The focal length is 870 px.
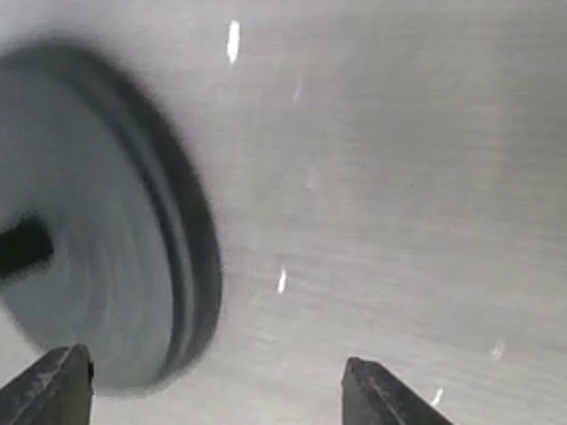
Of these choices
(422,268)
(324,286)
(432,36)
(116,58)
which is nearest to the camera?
(432,36)

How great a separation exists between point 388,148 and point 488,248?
0.030m

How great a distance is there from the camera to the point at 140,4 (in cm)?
22.3

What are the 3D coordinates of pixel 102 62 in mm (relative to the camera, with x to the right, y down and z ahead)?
(-51, -41, 241)

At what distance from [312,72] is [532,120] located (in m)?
0.052

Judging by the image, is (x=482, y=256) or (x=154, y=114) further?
(x=154, y=114)

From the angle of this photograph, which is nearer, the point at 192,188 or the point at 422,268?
the point at 422,268

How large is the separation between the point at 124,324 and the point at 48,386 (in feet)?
0.459

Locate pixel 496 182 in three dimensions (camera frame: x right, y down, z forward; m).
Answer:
(0.041, -0.006, 0.174)

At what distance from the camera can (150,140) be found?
22.9 cm

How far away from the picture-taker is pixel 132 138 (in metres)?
0.228

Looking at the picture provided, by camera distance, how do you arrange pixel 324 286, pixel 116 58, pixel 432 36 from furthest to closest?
pixel 116 58 → pixel 324 286 → pixel 432 36

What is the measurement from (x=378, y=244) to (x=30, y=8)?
130 millimetres

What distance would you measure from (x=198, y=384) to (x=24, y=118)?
9.6 cm

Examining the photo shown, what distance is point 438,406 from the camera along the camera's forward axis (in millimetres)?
204

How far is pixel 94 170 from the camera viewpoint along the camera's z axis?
0.777 feet

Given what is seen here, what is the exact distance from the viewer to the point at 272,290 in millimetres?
228

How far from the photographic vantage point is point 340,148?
196 mm

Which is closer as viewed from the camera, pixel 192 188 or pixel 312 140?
pixel 312 140

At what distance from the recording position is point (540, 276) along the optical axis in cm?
17.4

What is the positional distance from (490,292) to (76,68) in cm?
12.9

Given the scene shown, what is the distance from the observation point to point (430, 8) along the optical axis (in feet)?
0.559

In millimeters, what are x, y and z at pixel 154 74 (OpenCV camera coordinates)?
(-34, -36, 230)
